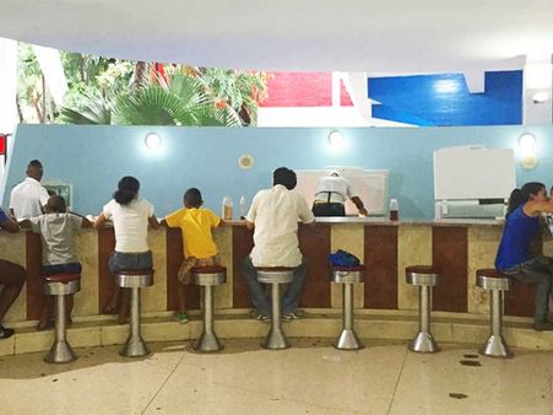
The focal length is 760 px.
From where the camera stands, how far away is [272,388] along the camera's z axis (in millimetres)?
5404

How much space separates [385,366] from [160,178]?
534 cm

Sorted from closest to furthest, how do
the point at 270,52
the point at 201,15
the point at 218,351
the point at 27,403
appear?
the point at 27,403
the point at 218,351
the point at 201,15
the point at 270,52

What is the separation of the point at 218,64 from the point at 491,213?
443cm

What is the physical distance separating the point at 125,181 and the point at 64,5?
2.08 m

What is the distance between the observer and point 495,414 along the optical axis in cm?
477

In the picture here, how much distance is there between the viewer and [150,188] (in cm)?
1039

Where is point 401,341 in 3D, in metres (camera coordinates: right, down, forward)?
(1.12, 1.20, 6.74)

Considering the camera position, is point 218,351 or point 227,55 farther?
point 227,55

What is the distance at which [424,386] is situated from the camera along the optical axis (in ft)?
17.8

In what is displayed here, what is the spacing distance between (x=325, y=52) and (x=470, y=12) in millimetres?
2641

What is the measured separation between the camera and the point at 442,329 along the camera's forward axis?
264 inches

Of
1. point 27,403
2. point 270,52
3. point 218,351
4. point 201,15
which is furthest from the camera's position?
point 270,52

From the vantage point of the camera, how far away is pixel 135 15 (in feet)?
25.6

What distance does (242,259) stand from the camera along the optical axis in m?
7.24

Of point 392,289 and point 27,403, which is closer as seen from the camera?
point 27,403

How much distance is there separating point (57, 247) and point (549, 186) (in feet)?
22.3

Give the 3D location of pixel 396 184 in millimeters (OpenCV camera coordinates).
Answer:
(1705, -322, 10712)

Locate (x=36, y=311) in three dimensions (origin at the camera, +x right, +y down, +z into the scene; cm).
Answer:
(-214, 92, 678)

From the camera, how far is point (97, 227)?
21.8 feet

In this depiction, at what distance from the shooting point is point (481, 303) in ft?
22.4

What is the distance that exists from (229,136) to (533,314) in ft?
17.2
